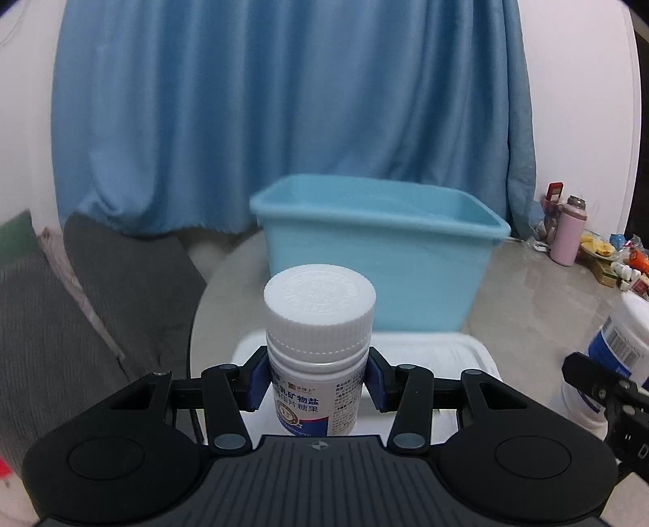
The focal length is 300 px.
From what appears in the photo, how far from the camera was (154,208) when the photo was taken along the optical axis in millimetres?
797

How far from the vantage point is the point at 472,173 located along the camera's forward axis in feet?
2.640

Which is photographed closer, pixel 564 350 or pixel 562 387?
pixel 562 387

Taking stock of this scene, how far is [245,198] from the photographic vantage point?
34.74 inches

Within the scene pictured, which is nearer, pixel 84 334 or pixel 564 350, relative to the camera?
pixel 564 350

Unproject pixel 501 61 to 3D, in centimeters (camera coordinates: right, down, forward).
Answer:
(51.8, -62.2, 58.4)

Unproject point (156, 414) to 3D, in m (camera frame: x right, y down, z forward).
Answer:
(-0.043, 0.036, 0.065)

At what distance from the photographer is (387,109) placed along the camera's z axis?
0.692 metres

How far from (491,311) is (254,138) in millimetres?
768

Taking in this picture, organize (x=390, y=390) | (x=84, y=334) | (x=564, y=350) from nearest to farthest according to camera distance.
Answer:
(x=390, y=390) → (x=564, y=350) → (x=84, y=334)

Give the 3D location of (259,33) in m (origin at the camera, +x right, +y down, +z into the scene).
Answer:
(-0.180, -0.710, 0.656)

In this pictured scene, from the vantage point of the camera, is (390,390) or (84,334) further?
(84,334)

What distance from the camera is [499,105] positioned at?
65.6 centimetres

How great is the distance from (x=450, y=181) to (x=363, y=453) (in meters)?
0.900

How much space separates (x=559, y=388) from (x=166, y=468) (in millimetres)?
468

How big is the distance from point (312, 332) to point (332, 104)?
804 millimetres

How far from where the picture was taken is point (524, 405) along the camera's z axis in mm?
66

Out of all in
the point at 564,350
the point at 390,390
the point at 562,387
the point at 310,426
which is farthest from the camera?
the point at 564,350

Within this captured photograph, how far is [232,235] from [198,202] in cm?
18.6

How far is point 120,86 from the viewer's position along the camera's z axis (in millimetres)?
595

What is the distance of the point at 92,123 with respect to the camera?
620mm

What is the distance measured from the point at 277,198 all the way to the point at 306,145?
0.435 metres

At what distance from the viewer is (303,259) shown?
385mm
